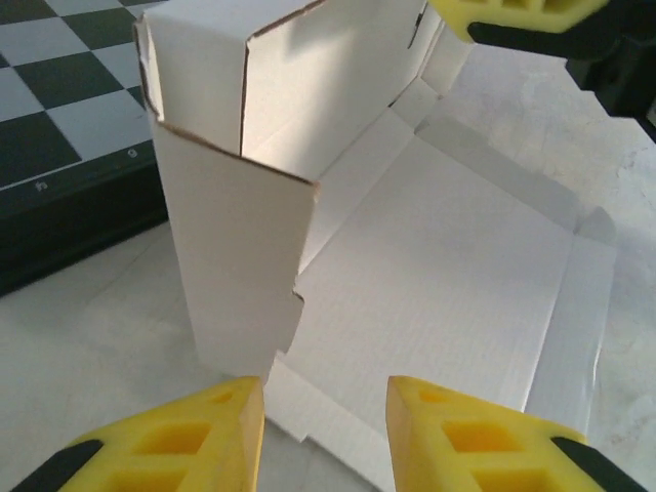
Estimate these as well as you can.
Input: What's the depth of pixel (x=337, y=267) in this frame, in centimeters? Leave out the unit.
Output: 22.3
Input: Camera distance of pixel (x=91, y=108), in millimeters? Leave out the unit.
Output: 199
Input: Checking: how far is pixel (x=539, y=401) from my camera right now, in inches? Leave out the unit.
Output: 7.8
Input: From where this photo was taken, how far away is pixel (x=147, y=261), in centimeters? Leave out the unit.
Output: 20.1
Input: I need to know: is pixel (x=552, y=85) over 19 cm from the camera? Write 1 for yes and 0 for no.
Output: 1
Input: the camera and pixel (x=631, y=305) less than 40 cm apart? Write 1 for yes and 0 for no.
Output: 1
